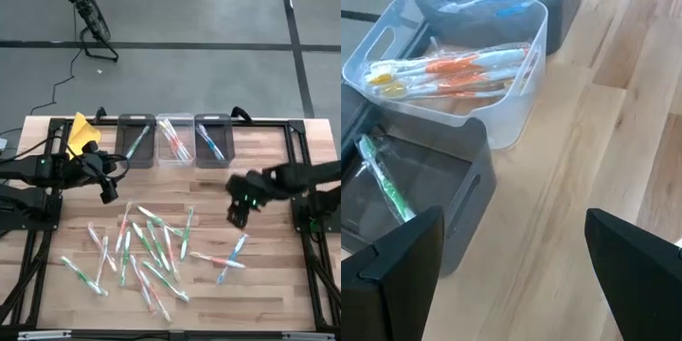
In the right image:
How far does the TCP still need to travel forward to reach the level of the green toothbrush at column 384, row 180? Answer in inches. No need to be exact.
8 inches
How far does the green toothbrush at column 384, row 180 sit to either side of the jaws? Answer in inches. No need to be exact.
left: 5 inches
